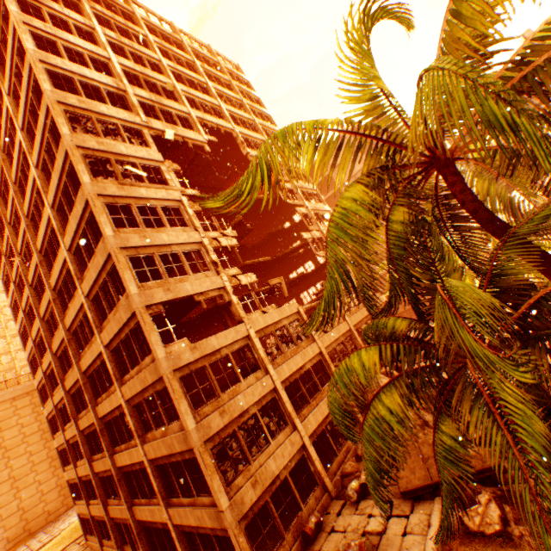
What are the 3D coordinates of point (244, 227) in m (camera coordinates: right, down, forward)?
(-2.84, -4.45, 25.64)

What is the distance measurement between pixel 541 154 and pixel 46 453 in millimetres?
56945

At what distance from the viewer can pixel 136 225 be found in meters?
17.2

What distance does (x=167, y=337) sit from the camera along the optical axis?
73.7 ft

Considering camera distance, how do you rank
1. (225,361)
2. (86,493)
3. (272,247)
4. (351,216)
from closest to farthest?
1. (351,216)
2. (86,493)
3. (225,361)
4. (272,247)

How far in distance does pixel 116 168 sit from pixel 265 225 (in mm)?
22074

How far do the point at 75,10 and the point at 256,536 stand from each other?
118ft

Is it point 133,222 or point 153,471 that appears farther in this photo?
point 133,222

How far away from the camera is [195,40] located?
31.5 m

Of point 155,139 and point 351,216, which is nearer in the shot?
point 351,216

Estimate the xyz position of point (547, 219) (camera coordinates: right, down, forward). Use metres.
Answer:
(3.41, -0.70, 3.46)

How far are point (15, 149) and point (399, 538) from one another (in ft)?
102

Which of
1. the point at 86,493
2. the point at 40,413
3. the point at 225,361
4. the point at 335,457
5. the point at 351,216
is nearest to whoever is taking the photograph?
the point at 351,216

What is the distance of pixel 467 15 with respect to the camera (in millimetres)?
2998

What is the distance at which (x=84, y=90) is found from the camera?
53.0 feet

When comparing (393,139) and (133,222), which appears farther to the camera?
(133,222)

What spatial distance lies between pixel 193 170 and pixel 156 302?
16100mm

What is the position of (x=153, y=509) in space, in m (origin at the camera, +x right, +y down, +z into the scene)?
(-6.17, 11.84, 13.96)

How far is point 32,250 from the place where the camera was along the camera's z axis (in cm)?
2077

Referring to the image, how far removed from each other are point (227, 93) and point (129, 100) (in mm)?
14501

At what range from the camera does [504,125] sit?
2199 mm

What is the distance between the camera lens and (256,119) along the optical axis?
31312 mm

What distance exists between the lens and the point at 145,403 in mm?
12969
